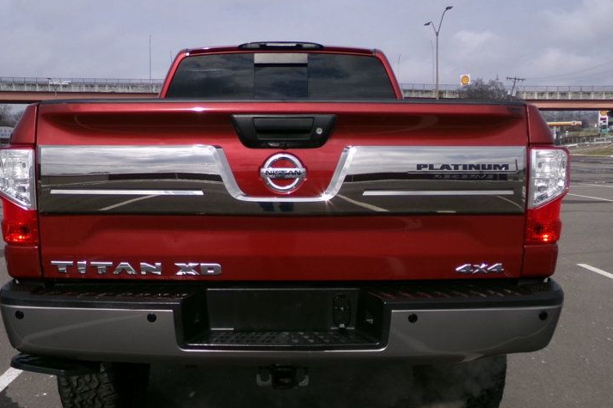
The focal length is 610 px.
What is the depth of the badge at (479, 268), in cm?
210.9
